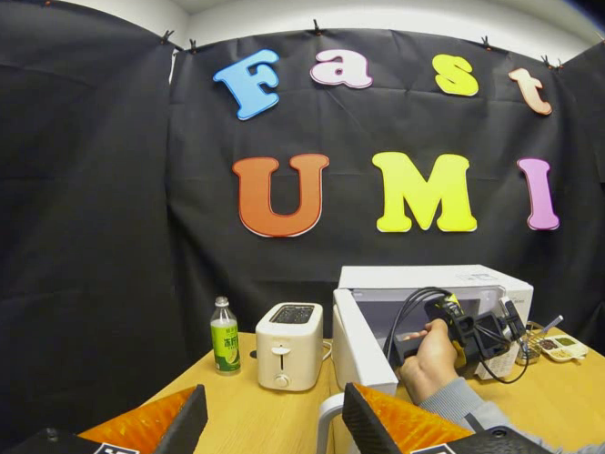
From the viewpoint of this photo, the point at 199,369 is 0.575 m away.
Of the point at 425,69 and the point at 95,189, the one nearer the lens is the point at 95,189.
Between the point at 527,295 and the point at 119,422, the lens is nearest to the point at 119,422.
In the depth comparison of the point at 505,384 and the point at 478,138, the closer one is the point at 505,384.
